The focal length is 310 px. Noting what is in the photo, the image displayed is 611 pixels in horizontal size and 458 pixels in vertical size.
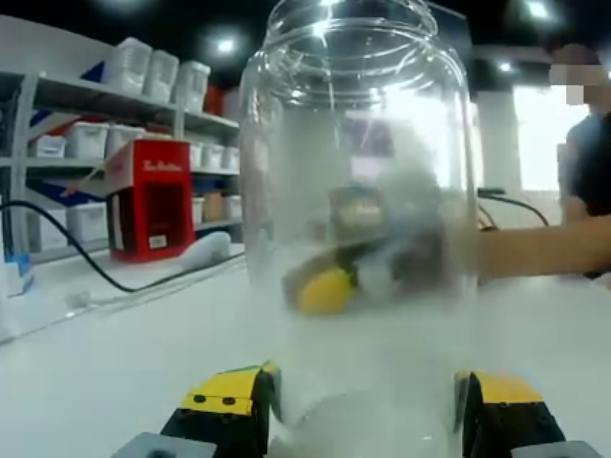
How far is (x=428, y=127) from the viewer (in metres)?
0.076

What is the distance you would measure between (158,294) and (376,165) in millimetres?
375

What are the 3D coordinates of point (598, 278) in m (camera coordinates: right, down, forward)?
(0.394, 0.059, 0.269)

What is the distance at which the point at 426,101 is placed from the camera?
7.6cm

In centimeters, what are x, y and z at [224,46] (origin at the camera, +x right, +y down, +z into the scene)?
(-112.1, -231.2, 332.9)

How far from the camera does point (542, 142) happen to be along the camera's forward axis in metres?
3.099

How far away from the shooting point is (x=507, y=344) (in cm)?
16.7

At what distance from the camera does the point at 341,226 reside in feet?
0.259

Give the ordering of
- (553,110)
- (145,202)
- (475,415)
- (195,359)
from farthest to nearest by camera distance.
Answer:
(553,110) > (145,202) > (195,359) > (475,415)

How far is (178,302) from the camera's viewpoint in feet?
1.074

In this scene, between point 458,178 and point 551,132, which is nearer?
point 458,178

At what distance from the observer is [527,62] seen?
3.054 metres

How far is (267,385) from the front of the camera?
0.100 meters

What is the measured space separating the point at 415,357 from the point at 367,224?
41 mm

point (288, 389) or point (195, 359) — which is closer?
point (288, 389)

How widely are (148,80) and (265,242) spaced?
299.3 centimetres

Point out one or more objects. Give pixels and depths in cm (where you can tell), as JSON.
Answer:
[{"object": "black cable", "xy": [101, 269]}, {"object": "red carton", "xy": [148, 200], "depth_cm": 60.9}, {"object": "white table", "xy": [58, 385]}, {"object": "tall clear glass coffee can", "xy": [360, 218]}]

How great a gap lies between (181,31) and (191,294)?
3.580 meters
